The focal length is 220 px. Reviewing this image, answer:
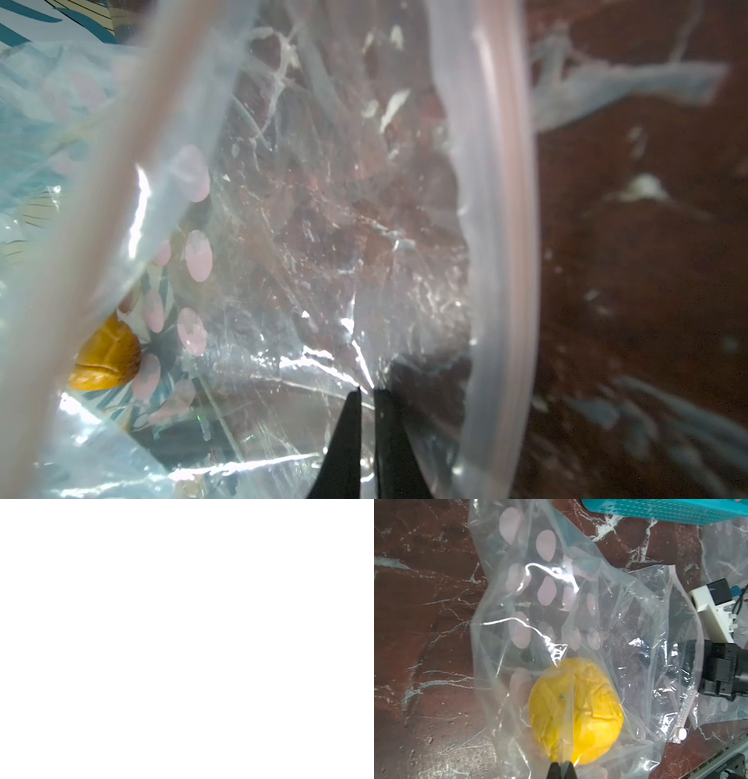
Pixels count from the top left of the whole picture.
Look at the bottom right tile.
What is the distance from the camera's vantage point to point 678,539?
1.303ft

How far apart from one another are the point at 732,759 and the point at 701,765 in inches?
4.51

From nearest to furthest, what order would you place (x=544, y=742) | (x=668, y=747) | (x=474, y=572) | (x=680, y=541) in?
(x=544, y=742), (x=474, y=572), (x=668, y=747), (x=680, y=541)

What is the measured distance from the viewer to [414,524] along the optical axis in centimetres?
19.7

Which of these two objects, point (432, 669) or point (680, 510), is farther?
point (680, 510)

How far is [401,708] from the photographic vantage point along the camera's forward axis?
188 millimetres

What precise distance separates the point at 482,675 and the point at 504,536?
14.0 cm

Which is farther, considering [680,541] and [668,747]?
[680,541]

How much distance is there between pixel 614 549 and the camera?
31.8 cm

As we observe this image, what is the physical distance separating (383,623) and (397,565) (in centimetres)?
4.8

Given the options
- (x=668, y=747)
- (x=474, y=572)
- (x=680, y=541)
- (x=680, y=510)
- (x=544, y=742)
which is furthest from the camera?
(x=680, y=541)

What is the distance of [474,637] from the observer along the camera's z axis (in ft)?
0.720

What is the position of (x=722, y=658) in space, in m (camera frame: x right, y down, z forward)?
(0.203, 0.024, 0.271)

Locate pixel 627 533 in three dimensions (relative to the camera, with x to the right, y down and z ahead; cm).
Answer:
(9.9, -14.8, 33.1)

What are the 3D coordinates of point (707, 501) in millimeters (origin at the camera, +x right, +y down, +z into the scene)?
(162, -141, 244)

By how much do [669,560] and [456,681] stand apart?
14.89 inches

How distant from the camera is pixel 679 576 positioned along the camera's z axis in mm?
396

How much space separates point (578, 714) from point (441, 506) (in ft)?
0.717

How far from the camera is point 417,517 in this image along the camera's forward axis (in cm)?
19.9

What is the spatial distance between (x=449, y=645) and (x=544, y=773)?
16.2cm

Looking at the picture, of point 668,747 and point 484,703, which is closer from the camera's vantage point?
point 484,703

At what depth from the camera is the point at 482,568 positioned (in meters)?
0.226

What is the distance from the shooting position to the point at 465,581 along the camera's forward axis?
0.217 metres
